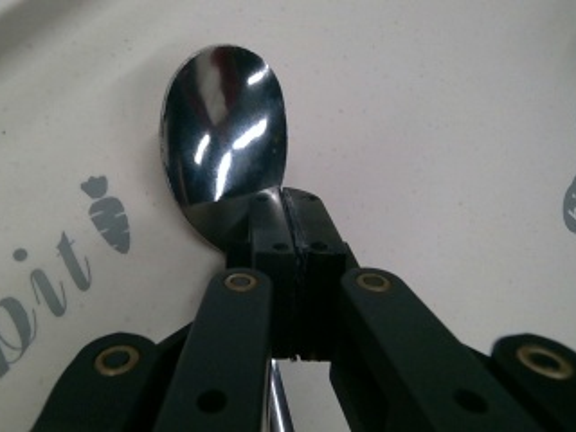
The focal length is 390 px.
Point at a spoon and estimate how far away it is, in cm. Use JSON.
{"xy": [222, 117], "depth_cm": 8.7}
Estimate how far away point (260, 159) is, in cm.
9.1
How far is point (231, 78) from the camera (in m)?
0.086
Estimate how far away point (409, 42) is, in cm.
14.7
